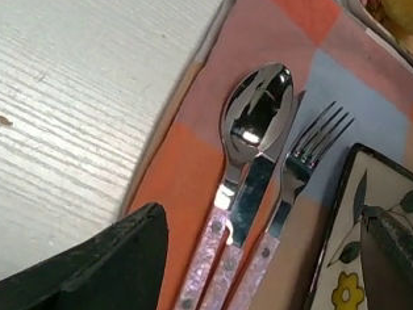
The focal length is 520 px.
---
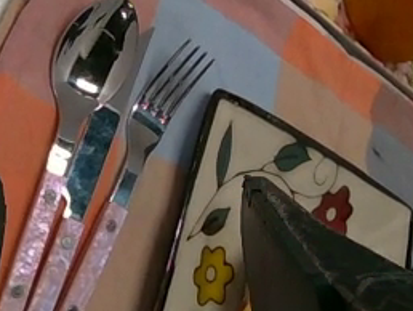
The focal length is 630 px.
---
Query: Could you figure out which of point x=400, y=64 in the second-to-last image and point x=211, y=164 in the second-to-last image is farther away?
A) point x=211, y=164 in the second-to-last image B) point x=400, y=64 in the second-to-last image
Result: B) point x=400, y=64 in the second-to-last image
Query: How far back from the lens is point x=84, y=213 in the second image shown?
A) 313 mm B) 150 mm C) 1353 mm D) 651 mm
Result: A) 313 mm
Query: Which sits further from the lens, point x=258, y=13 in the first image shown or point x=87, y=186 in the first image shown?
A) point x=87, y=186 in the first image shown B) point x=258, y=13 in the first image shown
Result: B) point x=258, y=13 in the first image shown
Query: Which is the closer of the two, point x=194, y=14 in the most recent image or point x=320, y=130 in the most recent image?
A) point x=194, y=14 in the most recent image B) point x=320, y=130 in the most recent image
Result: A) point x=194, y=14 in the most recent image
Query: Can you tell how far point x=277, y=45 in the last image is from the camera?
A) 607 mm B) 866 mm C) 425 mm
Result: C) 425 mm
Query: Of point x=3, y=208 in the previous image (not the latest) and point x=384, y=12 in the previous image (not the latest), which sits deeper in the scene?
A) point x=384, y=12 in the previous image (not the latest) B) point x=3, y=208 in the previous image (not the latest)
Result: A) point x=384, y=12 in the previous image (not the latest)
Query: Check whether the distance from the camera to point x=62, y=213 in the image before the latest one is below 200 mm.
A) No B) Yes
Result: A) No
